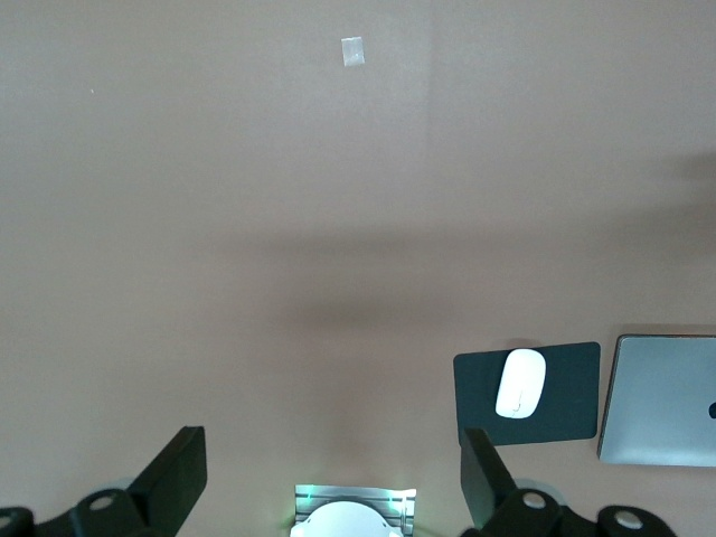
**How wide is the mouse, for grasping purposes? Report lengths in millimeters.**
58

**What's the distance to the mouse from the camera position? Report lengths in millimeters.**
603

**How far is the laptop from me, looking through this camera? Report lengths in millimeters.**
623

